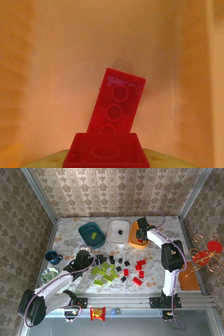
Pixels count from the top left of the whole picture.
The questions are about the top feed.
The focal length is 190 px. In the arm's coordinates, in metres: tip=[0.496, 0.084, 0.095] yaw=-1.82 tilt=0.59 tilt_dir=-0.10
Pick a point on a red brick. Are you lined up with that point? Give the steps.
Red brick: pixel (105, 167)
Spot straight below the gripper: (105, 159)
Error right in the picture ≈ 0.003 m
Error up in the picture ≈ 0.005 m, after correcting for the viewing angle (in raw pixels, the point is below the landing spot)
Picture right, in the arm's axes = (cos(yaw), sin(yaw)) = (cos(-1.82), sin(-1.82)) = (-0.247, -0.969)
Picture up, in the arm's axes = (-sin(yaw), cos(yaw)) = (0.969, -0.247)
Move = error right * picture right + error up * picture up = 0.003 * (-0.247, -0.969) + 0.005 * (0.969, -0.247) = (0.004, -0.004) m
New position = tip + move = (0.496, 0.084) + (0.004, -0.004) = (0.500, 0.080) m
Distance to move = sqrt(0.004^2 + (-0.004)^2) = 0.006 m
Lined up (within 0.02 m)? 0.006 < 0.02, so yes
